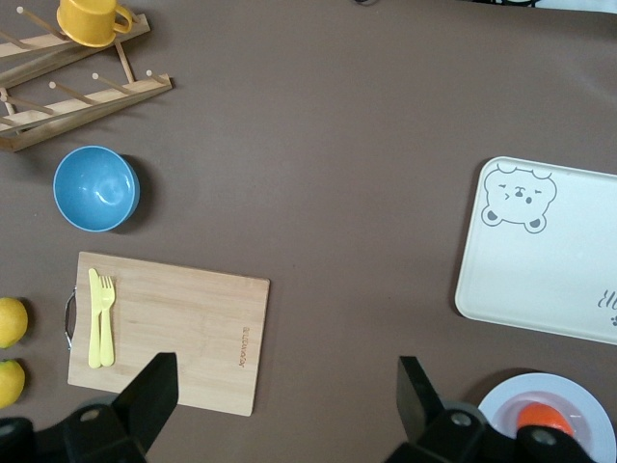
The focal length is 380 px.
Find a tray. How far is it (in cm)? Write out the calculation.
Location: (538, 267)
Opposite edges: (534, 329), (562, 167)
Span in pixels = sqrt((562 - 534)**2 + (329 - 167)**2) = 164 px
Real span ~ 26.5 cm
Depth = focal length * real span / span in pixels = 380 * 26.5 / 164 = 61.4 cm
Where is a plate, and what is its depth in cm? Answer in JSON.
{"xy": [502, 405], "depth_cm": 60.5}
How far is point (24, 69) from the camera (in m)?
0.611
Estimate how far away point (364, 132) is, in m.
0.608
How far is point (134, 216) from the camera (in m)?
0.637
